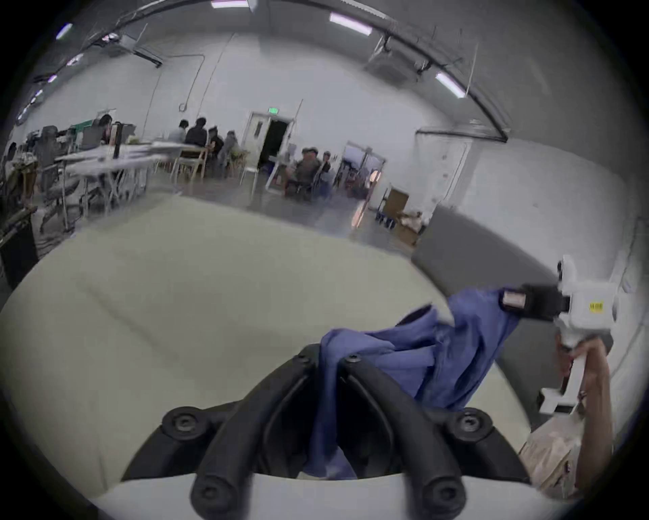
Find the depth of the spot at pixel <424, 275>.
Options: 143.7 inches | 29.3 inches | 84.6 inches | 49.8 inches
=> 49.8 inches
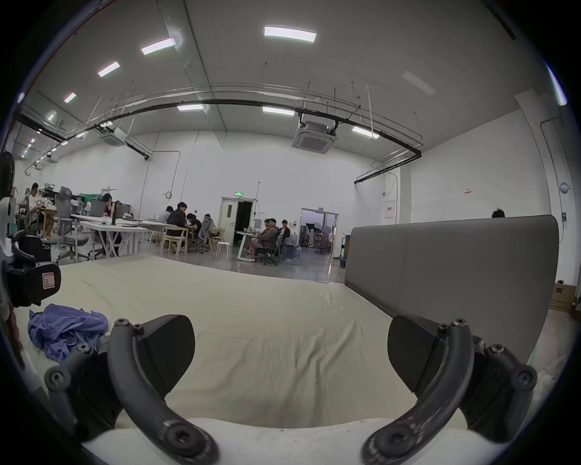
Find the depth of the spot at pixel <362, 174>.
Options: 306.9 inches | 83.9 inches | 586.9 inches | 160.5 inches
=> 306.9 inches
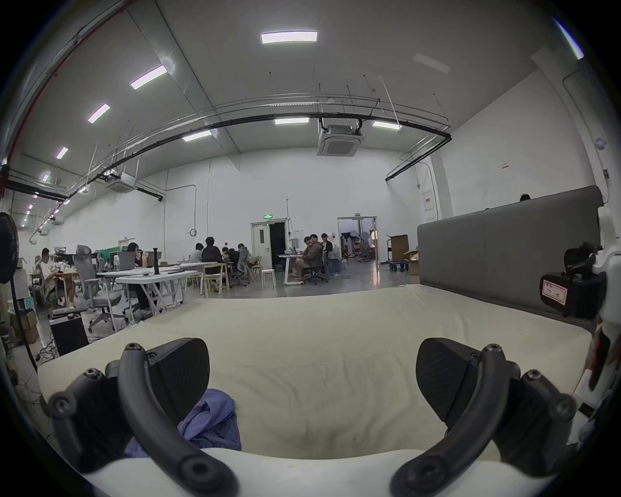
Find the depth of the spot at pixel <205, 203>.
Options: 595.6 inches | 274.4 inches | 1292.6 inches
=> 274.4 inches
